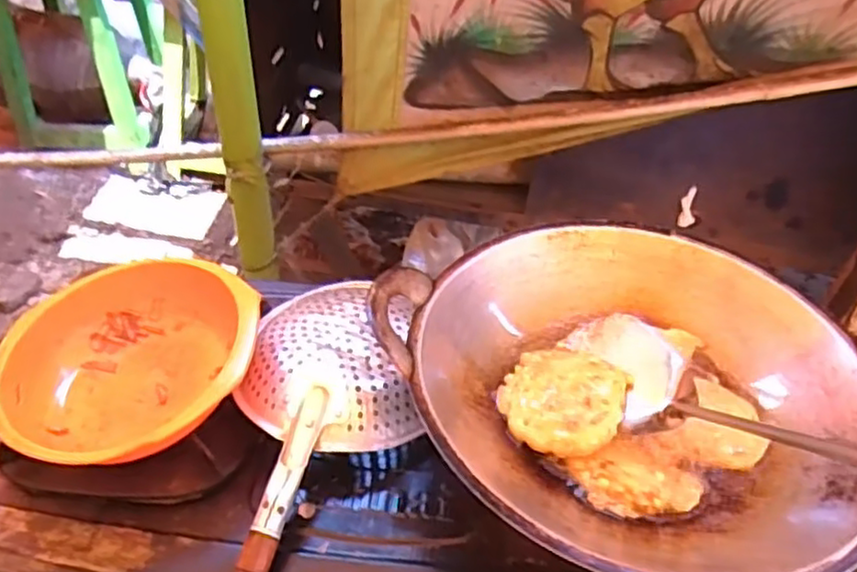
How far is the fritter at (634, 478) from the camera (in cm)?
48.9
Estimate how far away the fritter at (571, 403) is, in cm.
52.0
